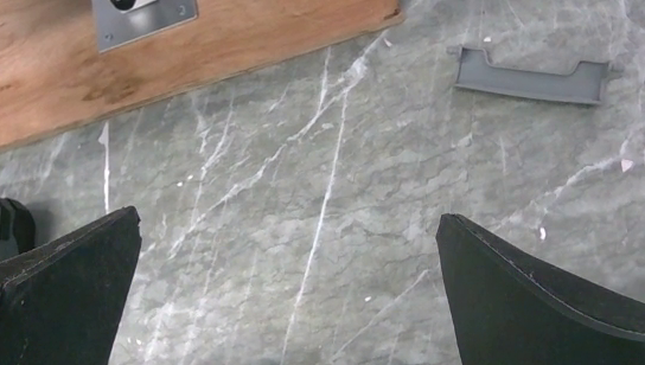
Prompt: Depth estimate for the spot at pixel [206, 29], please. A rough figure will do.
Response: I'd say 44 cm.

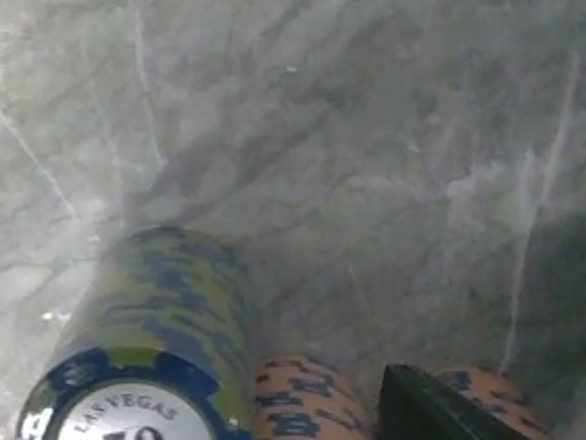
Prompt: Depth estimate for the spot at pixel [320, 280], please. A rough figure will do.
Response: I'd say 21 cm.

